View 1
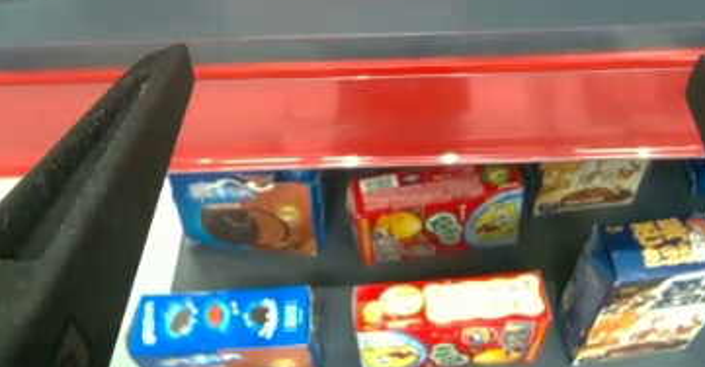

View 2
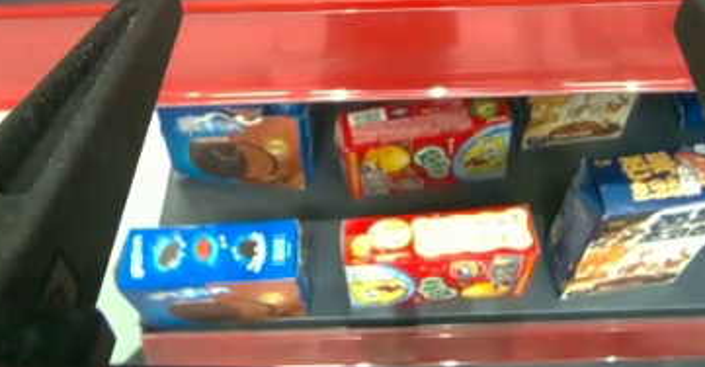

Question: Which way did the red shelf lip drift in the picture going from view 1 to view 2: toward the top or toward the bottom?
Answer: Toward the top.

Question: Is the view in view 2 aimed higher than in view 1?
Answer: No.

